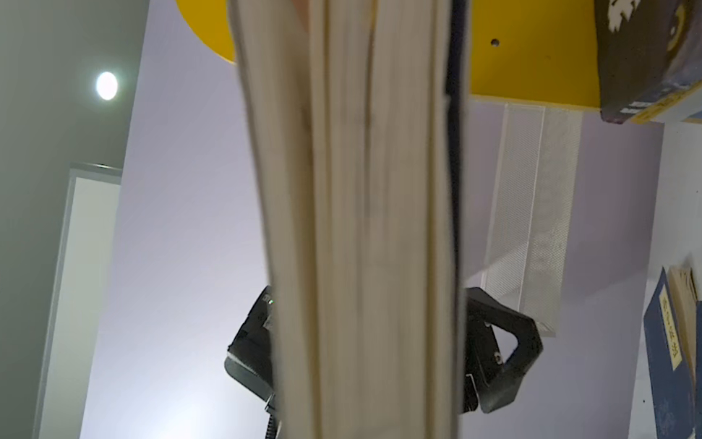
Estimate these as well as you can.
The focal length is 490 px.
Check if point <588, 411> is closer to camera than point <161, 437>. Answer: yes
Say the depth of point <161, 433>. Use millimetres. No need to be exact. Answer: 925 mm
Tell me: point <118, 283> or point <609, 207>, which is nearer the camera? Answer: point <609, 207>
